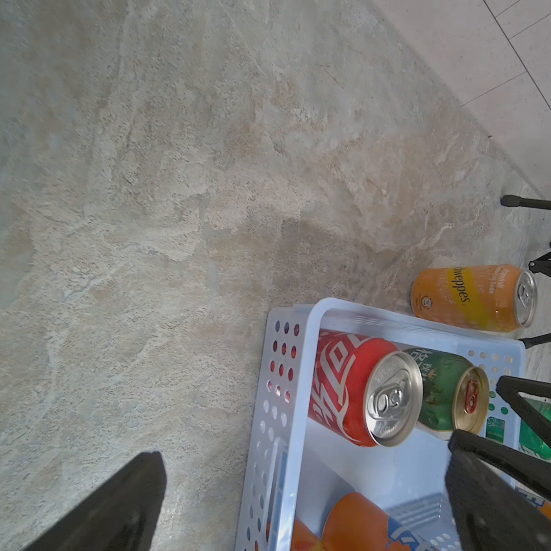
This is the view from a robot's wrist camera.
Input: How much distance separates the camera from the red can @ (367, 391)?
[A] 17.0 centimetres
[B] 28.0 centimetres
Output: [A]
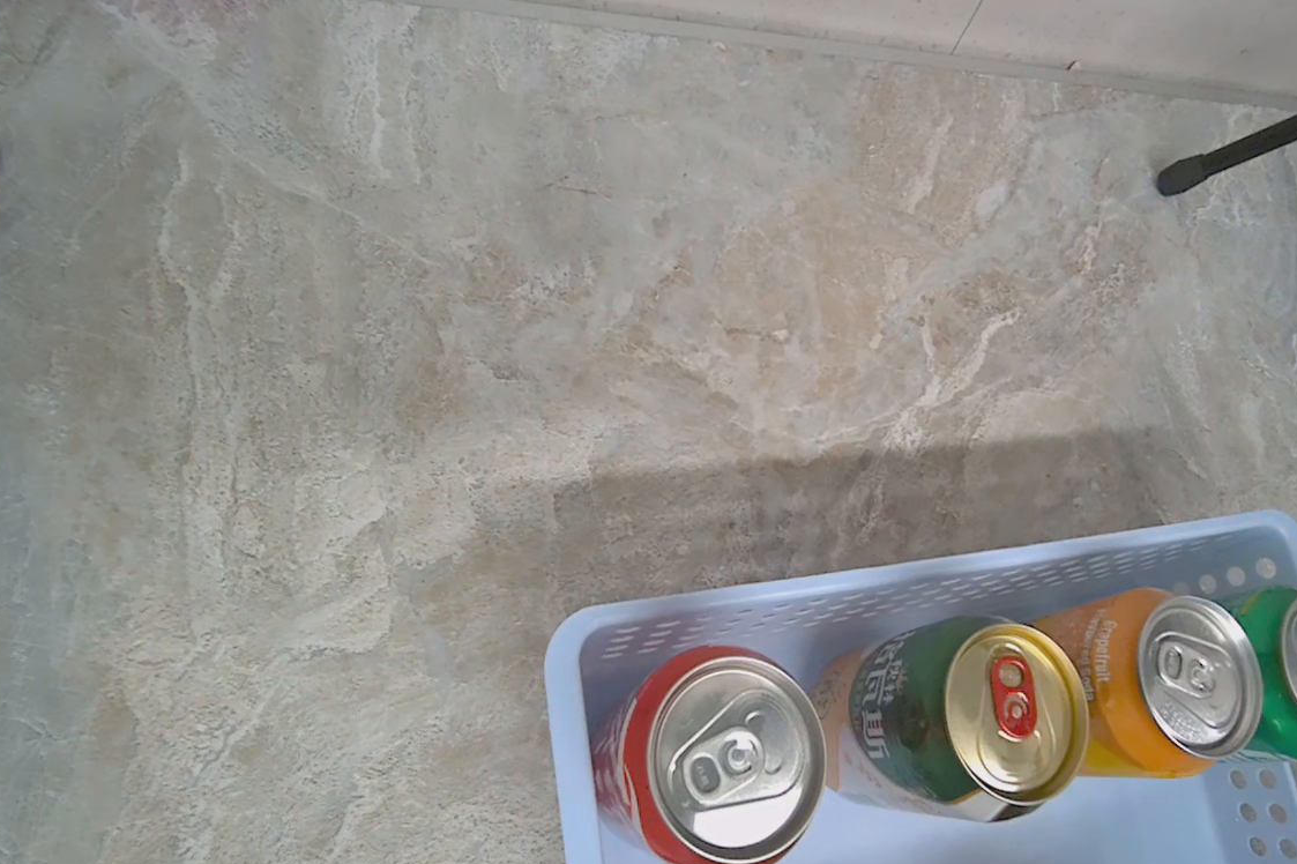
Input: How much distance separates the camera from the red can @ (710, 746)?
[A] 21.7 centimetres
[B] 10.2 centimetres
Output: [A]
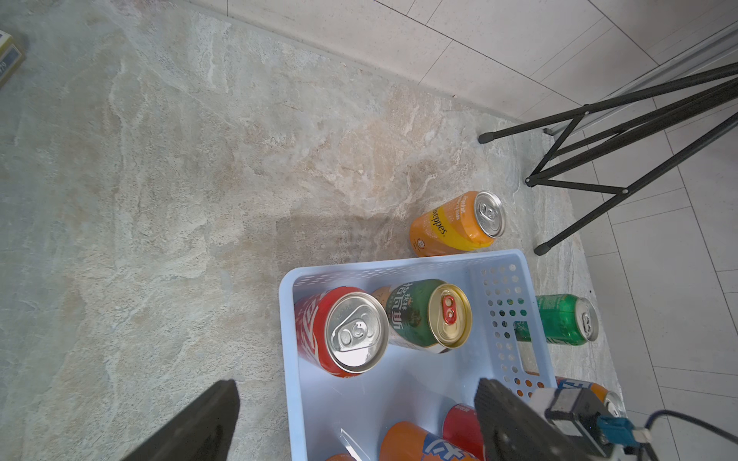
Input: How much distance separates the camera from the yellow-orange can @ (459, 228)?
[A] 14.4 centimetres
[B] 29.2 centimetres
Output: [B]
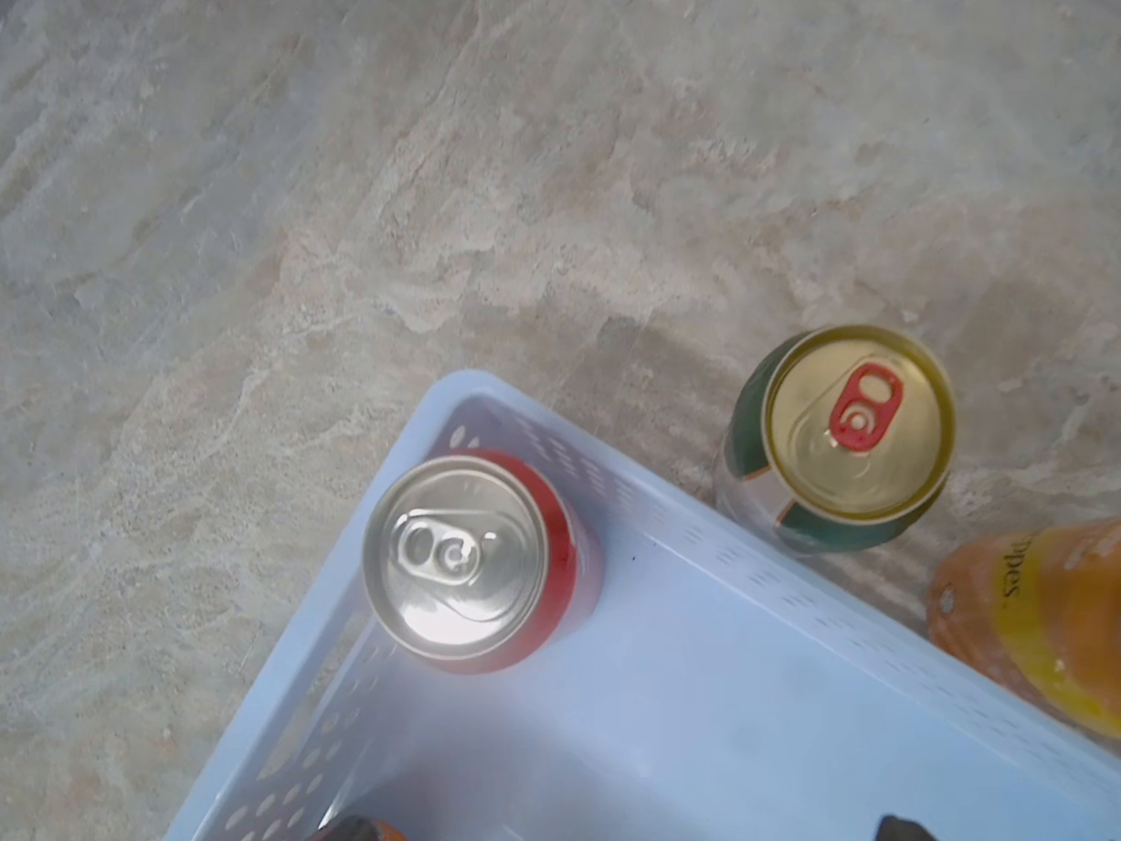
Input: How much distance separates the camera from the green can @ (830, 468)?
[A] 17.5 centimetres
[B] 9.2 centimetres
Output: [A]
